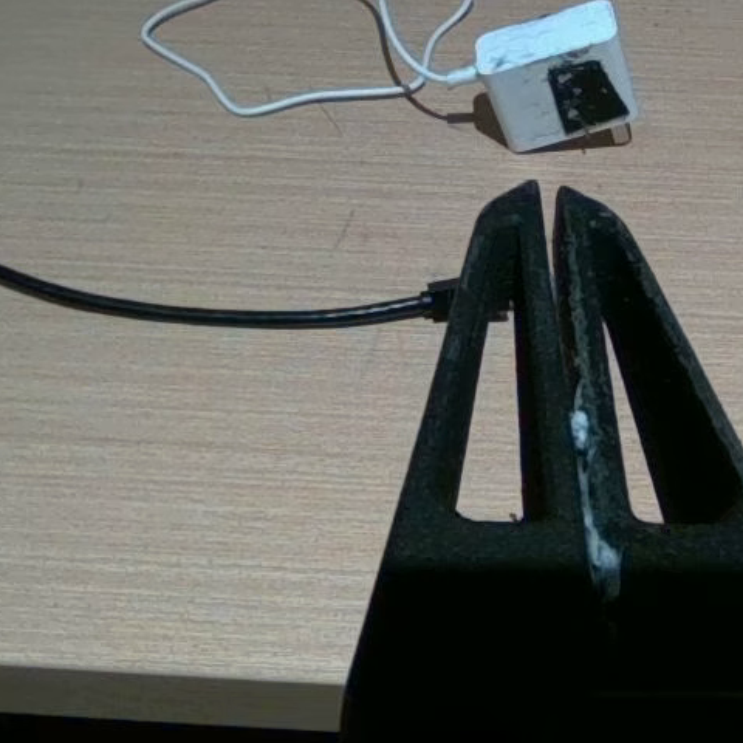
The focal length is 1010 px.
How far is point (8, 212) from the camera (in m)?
0.418
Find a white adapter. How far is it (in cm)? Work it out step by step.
Position in the image: (553, 71)
Endpoints: (488, 95), (624, 58)
Apparent size = √((624 - 488)² + (95 - 58)²) = 141 px
True size ≈ 5.9 cm
Depth = focal length × true size / apparent size = 1010 × 5.9 / 141 = 42.3 cm
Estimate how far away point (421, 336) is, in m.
0.373
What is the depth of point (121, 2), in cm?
52.8
